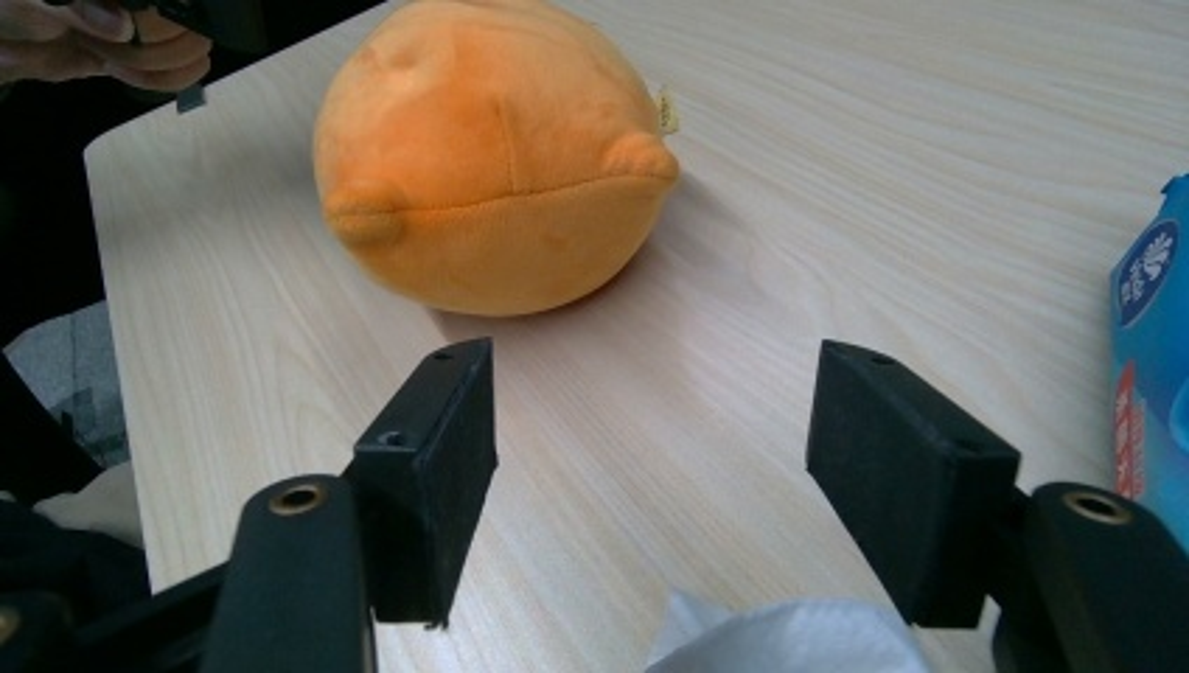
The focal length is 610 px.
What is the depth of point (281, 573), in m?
0.054
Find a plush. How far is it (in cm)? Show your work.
Position in the image: (497, 172)
Endpoints: (315, 158), (674, 158)
Size in pixels = 674 − 315 = 359 px
Actual size ≈ 11.6 cm
Distance = focal length × actual size / size in pixels = 610 × 11.6 / 359 = 19.7 cm
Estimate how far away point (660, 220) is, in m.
0.275
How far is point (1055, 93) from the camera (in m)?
0.275
